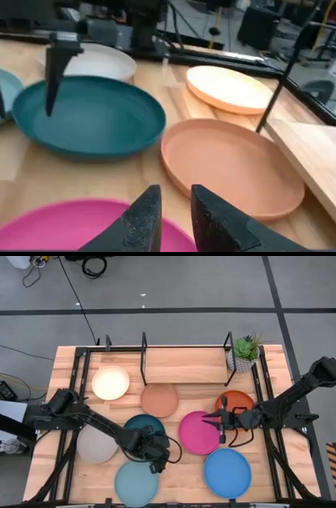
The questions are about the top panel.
> How far is the magenta plate at pixel <65, 229> from where the fingertips are?
16.5 centimetres
